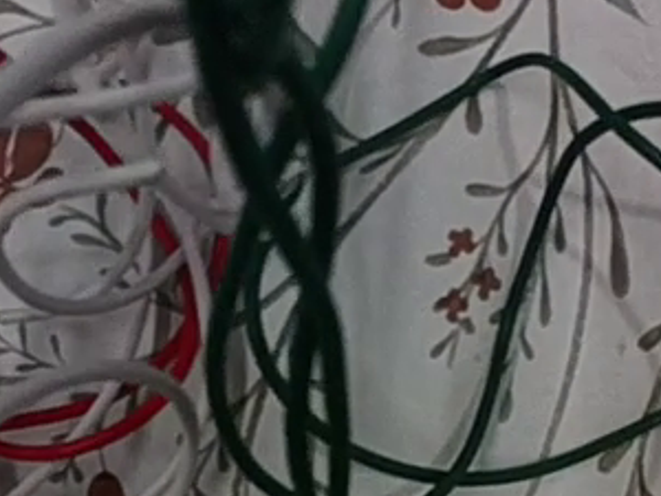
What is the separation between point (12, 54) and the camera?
0.103 meters

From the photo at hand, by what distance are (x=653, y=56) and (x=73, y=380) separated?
0.096 m

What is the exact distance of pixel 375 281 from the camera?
0.323 ft

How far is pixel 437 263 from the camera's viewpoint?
0.099 metres

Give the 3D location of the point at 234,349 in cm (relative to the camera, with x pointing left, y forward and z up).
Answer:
(1.2, 9.6, -1.3)

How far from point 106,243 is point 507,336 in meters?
0.055

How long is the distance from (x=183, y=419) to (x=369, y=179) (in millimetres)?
40

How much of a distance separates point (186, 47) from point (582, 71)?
5.7 centimetres

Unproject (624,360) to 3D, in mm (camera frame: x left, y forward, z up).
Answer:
(-41, 97, -15)

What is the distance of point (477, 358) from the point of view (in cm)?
9.7

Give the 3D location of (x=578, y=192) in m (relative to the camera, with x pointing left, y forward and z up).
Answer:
(-0.035, 0.101, 0.008)

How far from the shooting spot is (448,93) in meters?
0.103

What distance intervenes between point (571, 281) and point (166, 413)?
5.7 cm

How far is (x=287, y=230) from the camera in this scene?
0.321 feet

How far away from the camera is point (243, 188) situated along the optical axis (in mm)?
97

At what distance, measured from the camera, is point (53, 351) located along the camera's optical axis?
9.6cm

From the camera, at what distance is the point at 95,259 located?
0.321 feet
